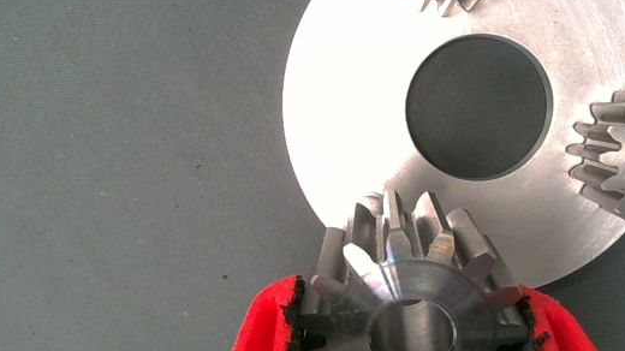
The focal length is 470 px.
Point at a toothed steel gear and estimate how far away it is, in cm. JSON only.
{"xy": [412, 317], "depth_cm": 8.7}
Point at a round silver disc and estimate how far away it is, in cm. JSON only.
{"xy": [581, 7], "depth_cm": 14.9}
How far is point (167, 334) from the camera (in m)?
0.187
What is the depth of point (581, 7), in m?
0.149
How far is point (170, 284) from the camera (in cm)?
18.3
